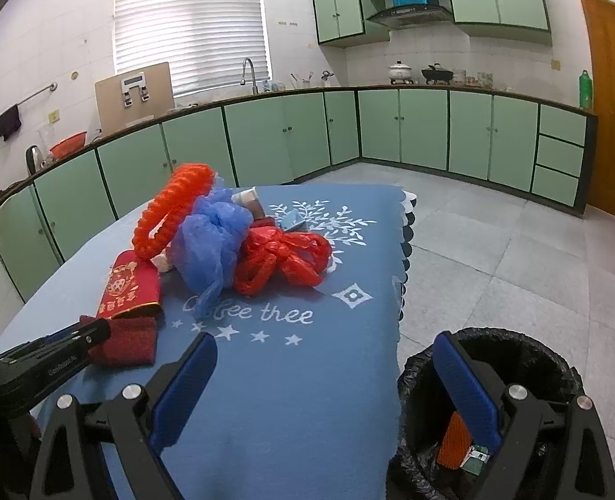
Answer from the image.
The actual distance between the spot at pixel (467, 125) and the spot at pixel (172, 293) is close to 212.2 cm.
By my estimate, the spot at pixel (333, 128) is 221.6 cm from the camera.
The spot at pixel (326, 183) is farther from the camera than the spot at pixel (529, 252) by 110.3 cm.
